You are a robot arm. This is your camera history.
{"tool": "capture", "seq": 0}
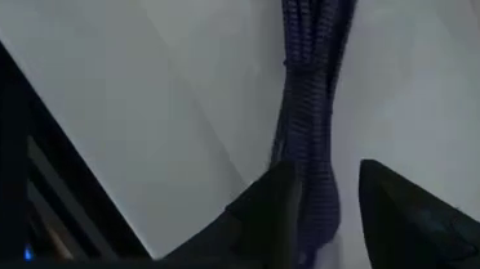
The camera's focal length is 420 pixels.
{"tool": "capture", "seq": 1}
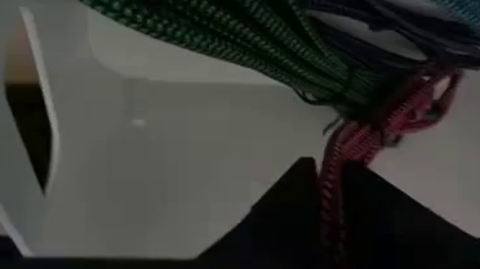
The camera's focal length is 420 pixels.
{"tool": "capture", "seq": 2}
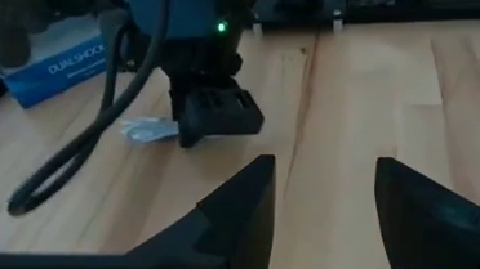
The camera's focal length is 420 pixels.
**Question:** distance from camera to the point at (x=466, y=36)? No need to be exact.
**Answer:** 46 centimeters.

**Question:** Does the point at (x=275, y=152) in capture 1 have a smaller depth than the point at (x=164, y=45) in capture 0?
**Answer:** Yes.

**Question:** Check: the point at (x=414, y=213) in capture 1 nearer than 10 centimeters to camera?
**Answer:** Yes.

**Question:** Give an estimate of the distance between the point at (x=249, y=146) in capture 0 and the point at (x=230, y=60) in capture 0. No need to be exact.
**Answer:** 4 centimeters.

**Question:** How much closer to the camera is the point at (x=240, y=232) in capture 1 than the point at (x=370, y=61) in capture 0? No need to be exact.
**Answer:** 11 centimeters.

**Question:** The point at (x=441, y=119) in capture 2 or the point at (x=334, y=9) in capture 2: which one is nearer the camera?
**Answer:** The point at (x=441, y=119) in capture 2.

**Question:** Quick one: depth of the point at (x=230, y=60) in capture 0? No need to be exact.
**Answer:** 19 centimeters.

